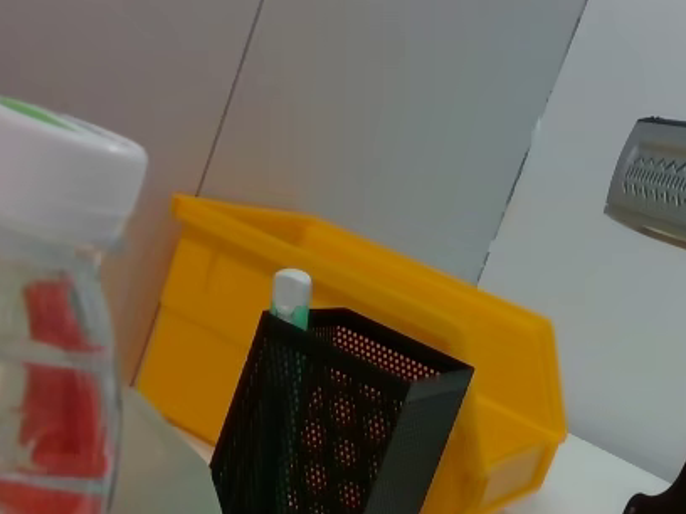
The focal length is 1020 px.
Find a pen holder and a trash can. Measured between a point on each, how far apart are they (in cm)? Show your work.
Pen holder: pixel (335, 477), depth ≈ 40.0 cm
Trash can: pixel (446, 345), depth ≈ 48.3 cm
Gap across the image ≈ 6.3 cm
Depth gap = 48.3 − 40.0 = 8.3 cm
Straight-line distance = √(gap across the image² + depth gap²) = √(6.3² + 8.3²) = 10.4 cm
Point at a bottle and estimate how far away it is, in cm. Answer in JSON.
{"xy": [24, 395], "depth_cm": 18.5}
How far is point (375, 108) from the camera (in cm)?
68.8
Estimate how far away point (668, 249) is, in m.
0.87
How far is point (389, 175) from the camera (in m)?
0.74
